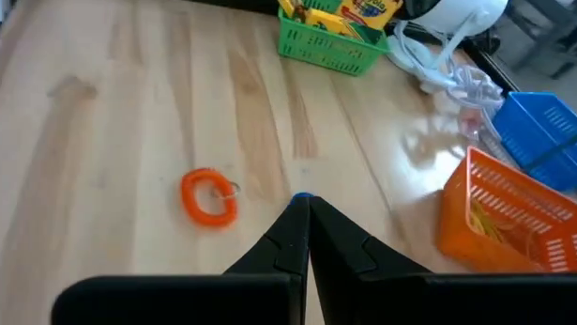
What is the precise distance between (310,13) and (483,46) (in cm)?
43.1

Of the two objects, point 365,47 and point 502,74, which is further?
point 502,74

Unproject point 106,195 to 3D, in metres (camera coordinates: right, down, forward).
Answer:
(-0.142, 0.026, 0.236)

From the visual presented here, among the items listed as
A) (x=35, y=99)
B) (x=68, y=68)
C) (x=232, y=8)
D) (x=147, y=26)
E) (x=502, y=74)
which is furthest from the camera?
(x=502, y=74)

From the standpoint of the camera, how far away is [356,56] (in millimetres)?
412

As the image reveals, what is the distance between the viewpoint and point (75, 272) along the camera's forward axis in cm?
20.0

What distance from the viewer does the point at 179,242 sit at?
0.233 metres

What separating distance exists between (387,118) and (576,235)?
0.233 metres

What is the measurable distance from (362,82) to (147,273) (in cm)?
36.4

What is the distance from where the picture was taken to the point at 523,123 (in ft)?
1.353

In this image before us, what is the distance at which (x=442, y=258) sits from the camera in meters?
0.298

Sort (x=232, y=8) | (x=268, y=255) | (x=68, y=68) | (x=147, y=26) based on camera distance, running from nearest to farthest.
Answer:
(x=268, y=255) → (x=68, y=68) → (x=147, y=26) → (x=232, y=8)

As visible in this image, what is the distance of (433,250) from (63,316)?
324 mm

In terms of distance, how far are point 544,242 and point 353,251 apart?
1.264 ft

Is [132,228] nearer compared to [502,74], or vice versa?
[132,228]

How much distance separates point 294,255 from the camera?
0.065 m

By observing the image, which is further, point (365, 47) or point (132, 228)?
point (365, 47)

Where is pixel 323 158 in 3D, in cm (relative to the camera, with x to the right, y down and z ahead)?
(3.7, -0.5, 33.0)

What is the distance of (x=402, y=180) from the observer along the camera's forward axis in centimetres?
34.6

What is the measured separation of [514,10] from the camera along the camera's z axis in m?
2.748

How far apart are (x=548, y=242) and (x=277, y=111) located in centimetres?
33.2

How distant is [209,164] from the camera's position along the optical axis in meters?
0.281

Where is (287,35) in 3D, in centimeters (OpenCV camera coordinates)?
(-0.1, -16.3, 39.0)
